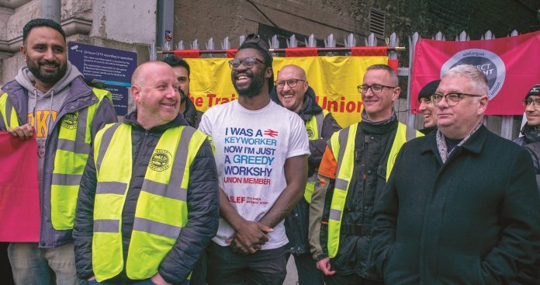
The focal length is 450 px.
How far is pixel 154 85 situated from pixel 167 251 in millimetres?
913

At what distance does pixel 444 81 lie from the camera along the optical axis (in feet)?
7.53

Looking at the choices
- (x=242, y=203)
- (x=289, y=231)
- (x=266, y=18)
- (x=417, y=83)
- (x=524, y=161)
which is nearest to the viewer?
(x=524, y=161)

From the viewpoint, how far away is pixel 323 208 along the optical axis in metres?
3.11

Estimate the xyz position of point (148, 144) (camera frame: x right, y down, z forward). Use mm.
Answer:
(-672, 13, 2514)

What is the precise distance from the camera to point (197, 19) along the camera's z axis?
24.5ft

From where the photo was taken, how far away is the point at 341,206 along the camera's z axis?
9.74 feet

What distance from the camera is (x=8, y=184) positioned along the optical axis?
305 centimetres

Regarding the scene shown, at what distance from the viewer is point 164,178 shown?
243 cm

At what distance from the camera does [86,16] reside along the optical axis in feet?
19.2

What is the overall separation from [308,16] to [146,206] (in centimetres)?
777

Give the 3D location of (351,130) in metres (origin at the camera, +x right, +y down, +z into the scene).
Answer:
(0.57, -0.09, 3.13)

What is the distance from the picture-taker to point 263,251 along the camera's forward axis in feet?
9.30

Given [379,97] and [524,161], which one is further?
[379,97]

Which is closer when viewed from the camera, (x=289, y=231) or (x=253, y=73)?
(x=253, y=73)

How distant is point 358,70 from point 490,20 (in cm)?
1056

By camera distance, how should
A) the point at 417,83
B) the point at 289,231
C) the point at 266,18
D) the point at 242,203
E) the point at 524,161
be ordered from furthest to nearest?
1. the point at 266,18
2. the point at 417,83
3. the point at 289,231
4. the point at 242,203
5. the point at 524,161

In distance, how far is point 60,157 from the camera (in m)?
2.89

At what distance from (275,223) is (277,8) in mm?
6780

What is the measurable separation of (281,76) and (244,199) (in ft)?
5.13

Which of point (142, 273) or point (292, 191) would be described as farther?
point (292, 191)

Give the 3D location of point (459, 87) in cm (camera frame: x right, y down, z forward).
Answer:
(93, -27, 222)

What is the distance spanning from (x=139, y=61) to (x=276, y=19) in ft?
11.4
